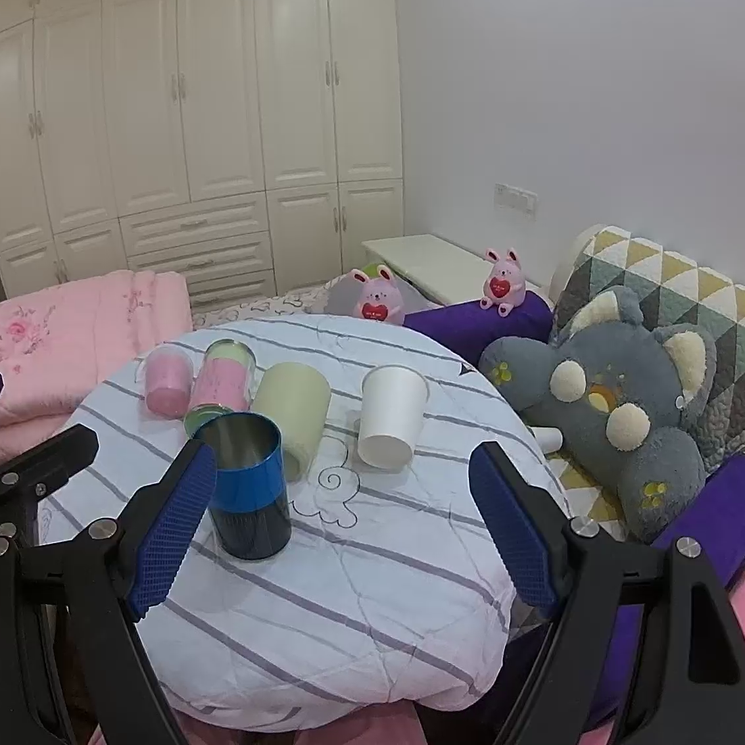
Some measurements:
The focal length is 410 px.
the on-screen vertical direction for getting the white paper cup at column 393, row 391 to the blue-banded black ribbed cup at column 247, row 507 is down
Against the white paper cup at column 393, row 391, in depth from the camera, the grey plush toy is farther.
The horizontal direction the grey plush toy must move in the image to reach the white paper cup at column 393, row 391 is left.
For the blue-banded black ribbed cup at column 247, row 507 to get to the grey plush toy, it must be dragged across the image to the right.
